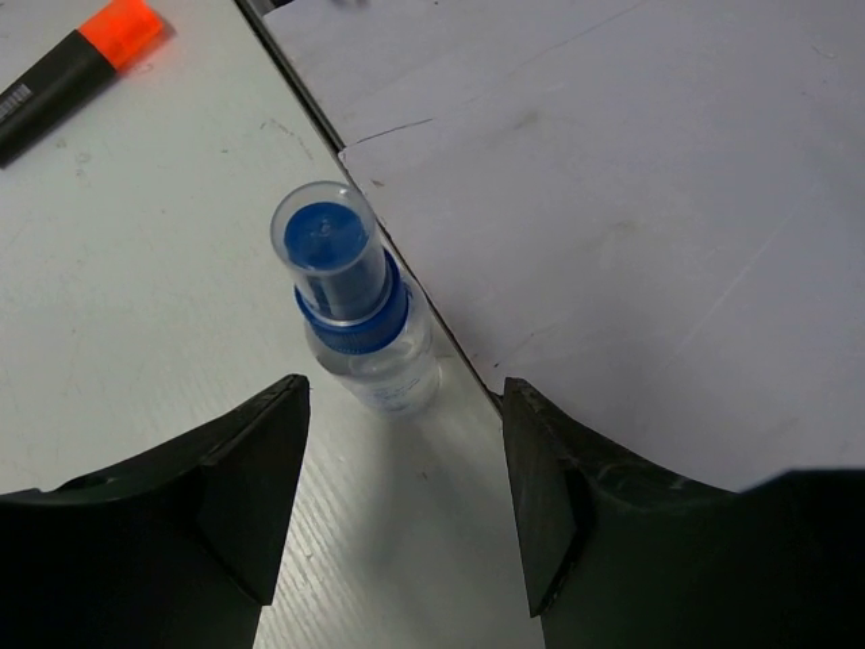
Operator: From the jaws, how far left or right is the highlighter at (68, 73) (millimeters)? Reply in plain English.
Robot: The arm's lateral step to align the jaws with the highlighter at (68, 73) is 161mm left.
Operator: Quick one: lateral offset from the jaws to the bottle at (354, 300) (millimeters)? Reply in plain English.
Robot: The arm's lateral step to align the jaws with the bottle at (354, 300) is 7mm left.
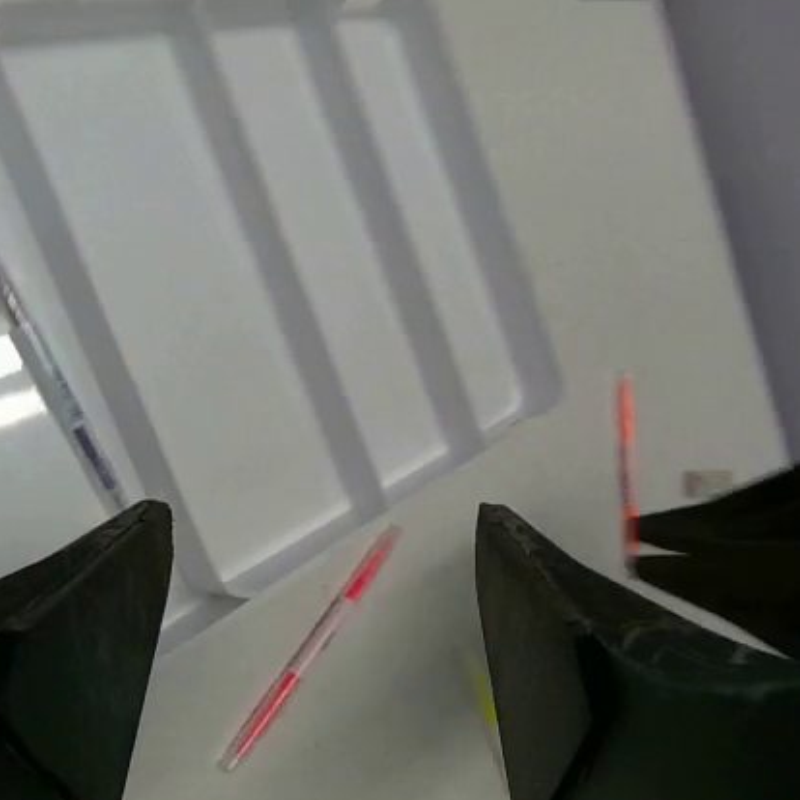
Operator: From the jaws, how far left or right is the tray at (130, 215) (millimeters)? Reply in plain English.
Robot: The arm's lateral step to align the jaws with the tray at (130, 215) is 97mm left.
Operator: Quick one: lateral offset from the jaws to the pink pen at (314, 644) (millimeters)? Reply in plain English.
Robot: The arm's lateral step to align the jaws with the pink pen at (314, 644) is 12mm left.
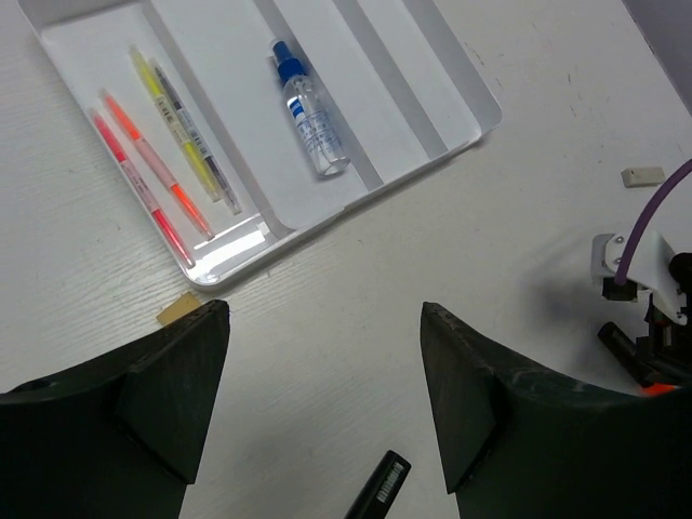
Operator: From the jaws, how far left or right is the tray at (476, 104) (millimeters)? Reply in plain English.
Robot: The arm's lateral step to align the jaws with the tray at (476, 104) is 150mm right.
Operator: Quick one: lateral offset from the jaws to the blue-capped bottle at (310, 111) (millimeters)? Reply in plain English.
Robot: The arm's lateral step to align the jaws with the blue-capped bottle at (310, 111) is 21mm left.
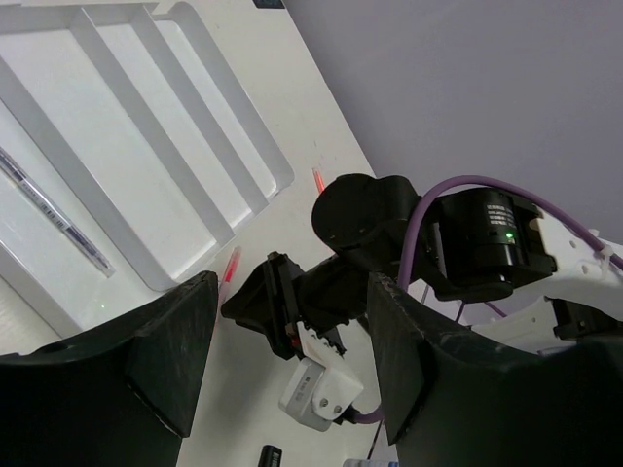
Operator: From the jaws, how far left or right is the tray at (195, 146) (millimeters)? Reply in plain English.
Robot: The arm's lateral step to align the jaws with the tray at (195, 146) is 127mm left.
